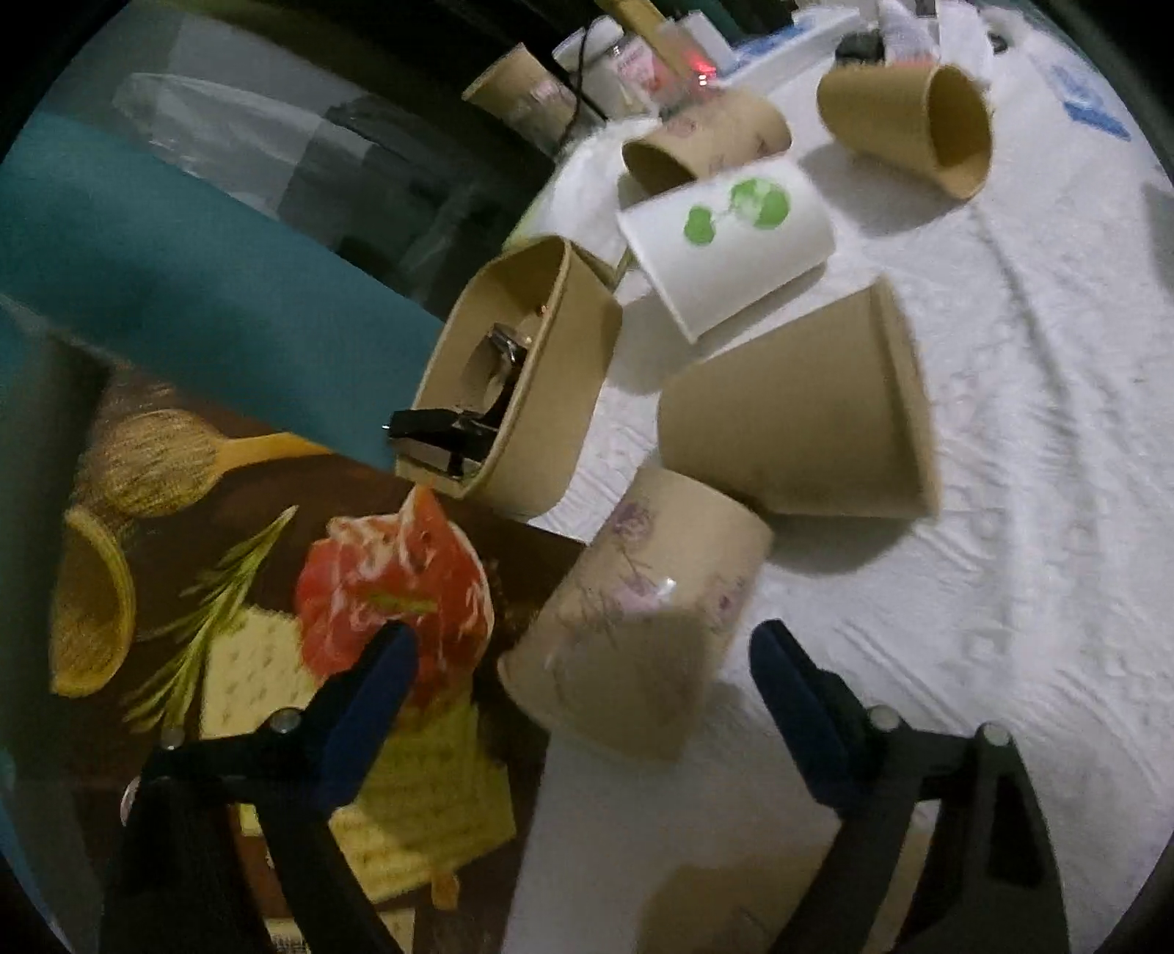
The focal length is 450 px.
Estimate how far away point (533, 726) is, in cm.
19.8
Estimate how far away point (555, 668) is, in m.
0.13
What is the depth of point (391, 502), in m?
0.16
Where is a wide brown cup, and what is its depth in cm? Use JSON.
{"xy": [800, 412], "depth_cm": 10.7}
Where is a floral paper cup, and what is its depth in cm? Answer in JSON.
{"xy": [635, 613], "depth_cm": 13.0}
